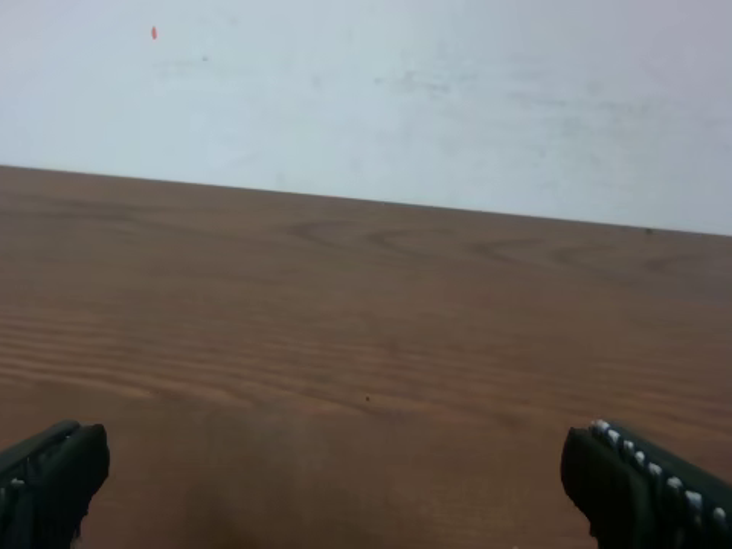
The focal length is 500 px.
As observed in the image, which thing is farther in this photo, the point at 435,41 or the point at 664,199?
the point at 664,199

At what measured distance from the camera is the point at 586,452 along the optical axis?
0.096 m

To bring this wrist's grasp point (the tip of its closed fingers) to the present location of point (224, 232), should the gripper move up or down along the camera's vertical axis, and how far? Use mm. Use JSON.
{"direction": "up", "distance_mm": 77}

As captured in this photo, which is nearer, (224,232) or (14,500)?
(14,500)

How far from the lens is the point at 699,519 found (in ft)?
0.223

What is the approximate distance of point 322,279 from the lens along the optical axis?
451mm

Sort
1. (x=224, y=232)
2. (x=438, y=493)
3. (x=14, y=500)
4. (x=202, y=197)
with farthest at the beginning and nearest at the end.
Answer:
(x=202, y=197) > (x=224, y=232) > (x=438, y=493) > (x=14, y=500)

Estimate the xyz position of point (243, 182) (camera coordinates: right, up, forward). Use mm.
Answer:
(-151, 112, 597)

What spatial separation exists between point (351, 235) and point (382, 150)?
0.122 meters

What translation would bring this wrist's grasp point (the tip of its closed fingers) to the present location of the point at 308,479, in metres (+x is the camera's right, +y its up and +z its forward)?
(-0.026, -0.082, 0.182)

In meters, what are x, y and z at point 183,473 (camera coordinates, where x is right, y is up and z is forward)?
(-0.101, -0.110, 0.268)

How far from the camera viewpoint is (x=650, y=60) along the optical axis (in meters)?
0.547

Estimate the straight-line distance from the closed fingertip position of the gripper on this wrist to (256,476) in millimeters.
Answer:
203

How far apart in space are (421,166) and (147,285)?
343 millimetres

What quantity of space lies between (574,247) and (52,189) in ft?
1.944

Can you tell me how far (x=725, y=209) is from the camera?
0.645 meters

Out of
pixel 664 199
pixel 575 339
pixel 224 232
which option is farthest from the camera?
pixel 664 199

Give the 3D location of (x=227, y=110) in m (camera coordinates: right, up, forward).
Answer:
(-0.157, 0.185, 0.551)

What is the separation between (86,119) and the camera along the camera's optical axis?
1.801ft

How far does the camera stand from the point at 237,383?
0.330 meters

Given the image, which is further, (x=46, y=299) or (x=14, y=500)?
(x=46, y=299)

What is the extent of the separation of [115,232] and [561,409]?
1.398 ft

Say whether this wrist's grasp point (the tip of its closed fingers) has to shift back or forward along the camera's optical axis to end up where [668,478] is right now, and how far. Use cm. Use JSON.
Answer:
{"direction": "back", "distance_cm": 2.1}

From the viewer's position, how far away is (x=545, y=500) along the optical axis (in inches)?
11.33

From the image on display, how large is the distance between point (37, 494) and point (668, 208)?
720 mm

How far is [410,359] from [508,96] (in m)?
0.343

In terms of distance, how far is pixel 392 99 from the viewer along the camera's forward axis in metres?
0.554
